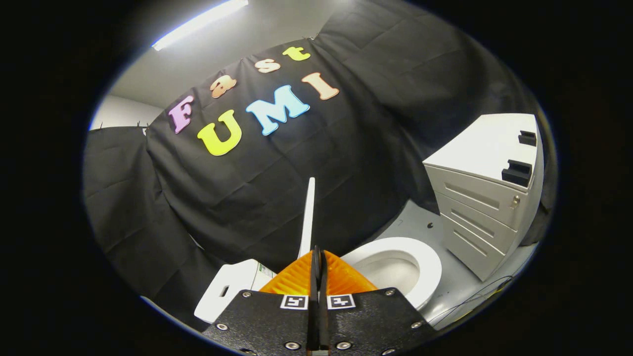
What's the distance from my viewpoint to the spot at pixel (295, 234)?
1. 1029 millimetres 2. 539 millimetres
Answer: 1.
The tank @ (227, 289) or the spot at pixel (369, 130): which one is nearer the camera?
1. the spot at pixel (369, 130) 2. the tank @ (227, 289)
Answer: 2.
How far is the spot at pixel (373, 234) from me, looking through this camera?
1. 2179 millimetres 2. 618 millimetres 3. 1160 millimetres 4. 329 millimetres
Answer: 3.
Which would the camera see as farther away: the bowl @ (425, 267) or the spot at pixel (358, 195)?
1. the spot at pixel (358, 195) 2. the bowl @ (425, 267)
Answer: 1.
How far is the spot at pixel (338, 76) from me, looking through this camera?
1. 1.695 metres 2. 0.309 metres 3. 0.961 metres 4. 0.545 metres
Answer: 3.
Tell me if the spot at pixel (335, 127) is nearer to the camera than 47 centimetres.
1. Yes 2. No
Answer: 2.
